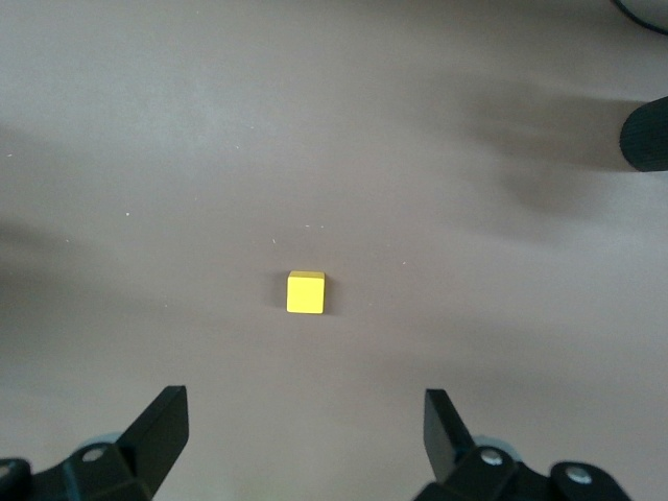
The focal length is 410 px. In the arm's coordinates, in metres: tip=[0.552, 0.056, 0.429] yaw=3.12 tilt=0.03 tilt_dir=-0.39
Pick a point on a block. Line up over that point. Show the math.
Block: at (307, 291)
Going straight down, the gripper lands at: (336, 262)
Offset right in the picture ≈ -0.038 m
Offset up in the picture ≈ -0.035 m
Picture right, in the arm's axes = (cos(yaw), sin(yaw)) = (cos(3.12), sin(3.12)) = (-1.000, 0.022)
Picture up, in the arm's axes = (-sin(yaw), cos(yaw)) = (-0.022, -1.000)
Move = offset right × picture right + offset up × picture up = -0.038 × (-1.000, 0.022) + (-0.035) × (-0.022, -1.000) = (0.039, 0.034) m
Target = tip + move = (0.552, 0.056) + (0.039, 0.034) = (0.591, 0.090) m
Length of the move = √(0.039² + 0.034²) = 0.052 m
Already lined up (within 0.02 m)? 0.052 ≥ 0.02, so no
